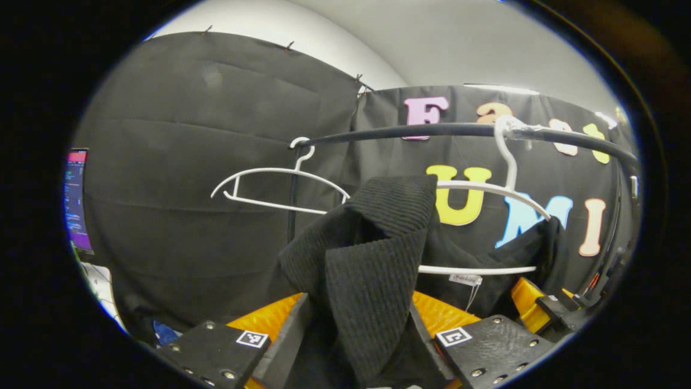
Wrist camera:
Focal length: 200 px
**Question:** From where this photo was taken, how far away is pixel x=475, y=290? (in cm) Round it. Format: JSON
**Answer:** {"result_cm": 18}

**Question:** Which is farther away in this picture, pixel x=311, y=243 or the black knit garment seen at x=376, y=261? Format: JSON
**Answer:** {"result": "pixel x=311, y=243"}

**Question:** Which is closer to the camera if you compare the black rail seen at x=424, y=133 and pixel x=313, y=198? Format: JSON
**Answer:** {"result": "black rail seen at x=424, y=133"}

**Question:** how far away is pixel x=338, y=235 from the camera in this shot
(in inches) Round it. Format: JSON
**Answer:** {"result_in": 5}

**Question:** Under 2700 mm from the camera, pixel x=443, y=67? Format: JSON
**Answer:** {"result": true}

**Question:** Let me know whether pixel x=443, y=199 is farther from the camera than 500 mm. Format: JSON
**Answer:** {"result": true}

